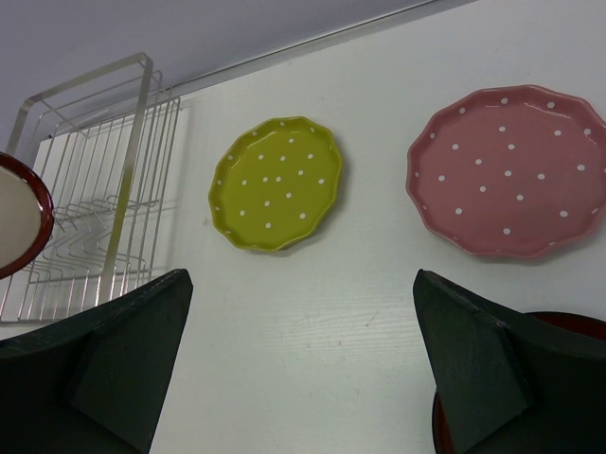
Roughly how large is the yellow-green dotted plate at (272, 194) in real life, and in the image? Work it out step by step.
Physical span ≈ 19.2 cm
Opposite edges: (233, 243), (317, 124)
Apparent span = √((317 − 233)² + (243 − 124)²) = 146 px
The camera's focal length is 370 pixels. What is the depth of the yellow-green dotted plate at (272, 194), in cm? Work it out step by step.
Depth = focal length × physical span / apparent span = 370 × 19.2 / 146 = 48.7 cm
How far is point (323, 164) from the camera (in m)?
0.480
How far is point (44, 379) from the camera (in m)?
0.067
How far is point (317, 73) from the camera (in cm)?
54.8
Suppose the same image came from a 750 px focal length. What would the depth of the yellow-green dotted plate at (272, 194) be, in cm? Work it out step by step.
Depth = focal length × physical span / apparent span = 750 × 19.2 / 146 = 98.6 cm
